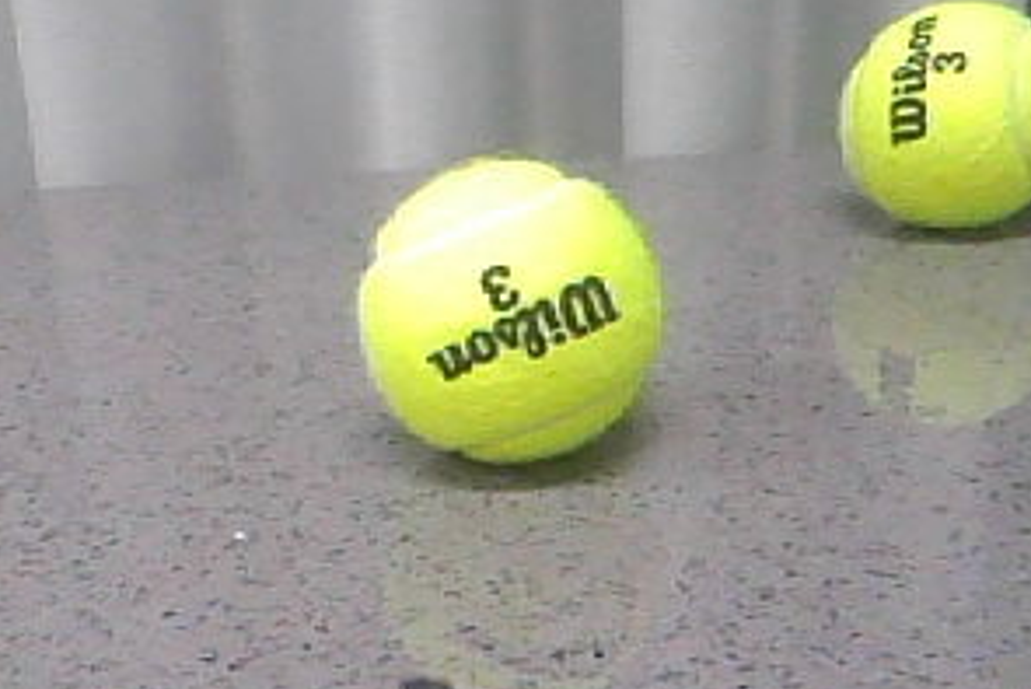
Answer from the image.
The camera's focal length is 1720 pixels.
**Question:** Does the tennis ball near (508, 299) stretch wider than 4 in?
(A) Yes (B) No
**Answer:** (B)

